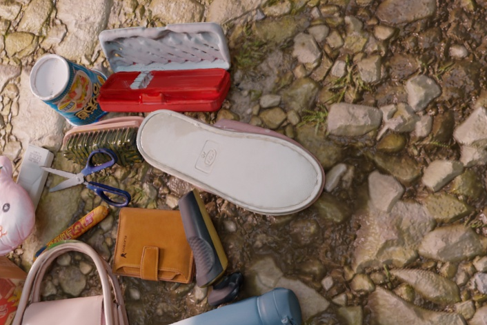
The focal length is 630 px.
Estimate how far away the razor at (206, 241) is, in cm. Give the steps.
Opposite edges: (179, 200), (232, 301)
Real size across the line of sight ≈ 15.8 cm
Apparent size = sqrt((232 - 179)^2 + (301 - 200)^2) = 114 px
Distance from the camera = focal length * real size / apparent size = 630 * 15.8 / 114 = 87.3 cm
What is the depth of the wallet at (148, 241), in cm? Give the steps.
Opposite edges: (112, 261), (194, 261)
Real size across the line of sight ≈ 12.1 cm
Apparent size = 194 - 112 = 82 px
Distance from the camera = focal length * real size / apparent size = 630 * 12.1 / 82 = 93.0 cm
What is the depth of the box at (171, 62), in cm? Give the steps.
Opposite edges: (102, 86), (230, 86)
Real size across the line of sight ≈ 18.5 cm
Apparent size = 230 - 102 = 128 px
Distance from the camera = focal length * real size / apparent size = 630 * 18.5 / 128 = 91.1 cm
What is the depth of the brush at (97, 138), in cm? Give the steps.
Opposite edges: (61, 145), (136, 145)
Real size across the line of sight ≈ 11.7 cm
Apparent size = 136 - 61 = 75 px
Distance from the camera = focal length * real size / apparent size = 630 * 11.7 / 75 = 98.3 cm
